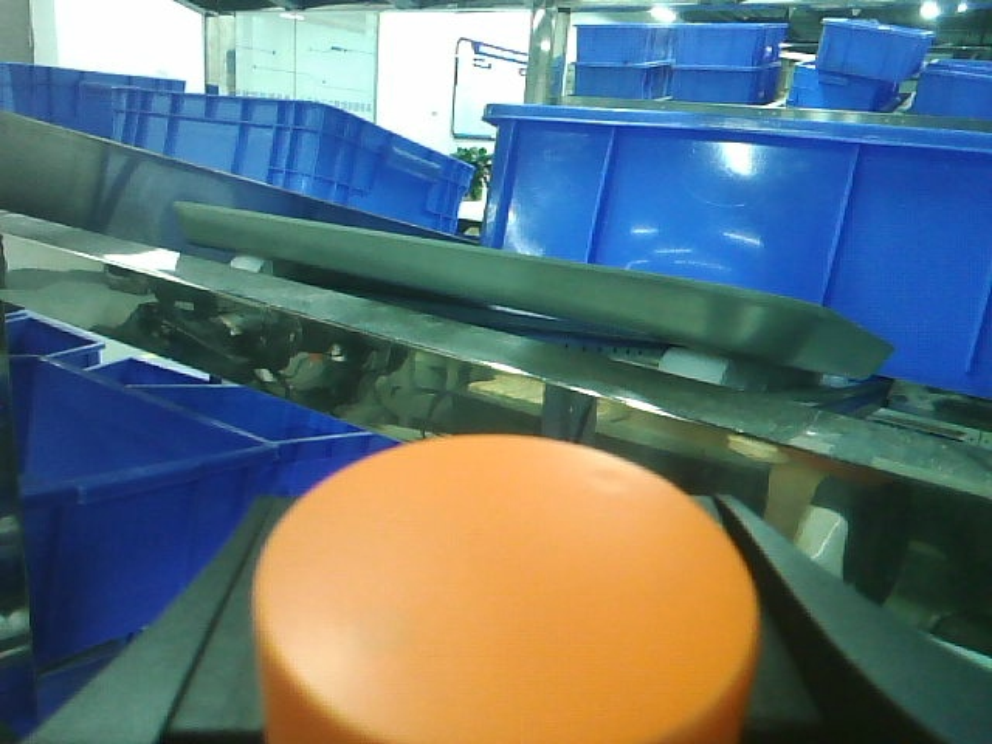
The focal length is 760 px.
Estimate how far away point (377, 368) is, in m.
0.29
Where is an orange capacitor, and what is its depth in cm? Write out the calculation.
Pixel: (506, 597)
Edge pixels: (253, 589), (755, 589)
Span in pixels = 755 - 253 = 502 px
True span: about 5.0 cm
Distance = focal length * true span / span in pixels = 760 * 5.0 / 502 = 7.6 cm
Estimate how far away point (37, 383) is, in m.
0.97
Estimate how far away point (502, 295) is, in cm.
31.4
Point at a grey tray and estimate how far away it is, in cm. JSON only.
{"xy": [512, 279], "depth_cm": 30.7}
